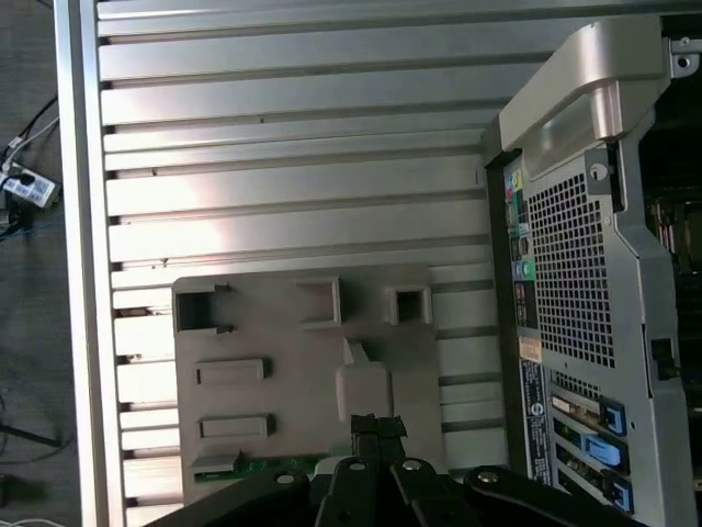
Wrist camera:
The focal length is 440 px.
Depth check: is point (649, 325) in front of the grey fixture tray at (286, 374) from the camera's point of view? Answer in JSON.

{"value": true}

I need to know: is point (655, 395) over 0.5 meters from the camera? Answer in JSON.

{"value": false}

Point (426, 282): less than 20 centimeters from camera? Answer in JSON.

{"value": false}

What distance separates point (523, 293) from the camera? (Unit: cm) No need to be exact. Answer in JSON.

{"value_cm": 34}

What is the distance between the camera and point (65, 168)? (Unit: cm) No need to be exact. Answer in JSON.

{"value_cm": 37}

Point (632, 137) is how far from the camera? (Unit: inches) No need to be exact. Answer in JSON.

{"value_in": 9}

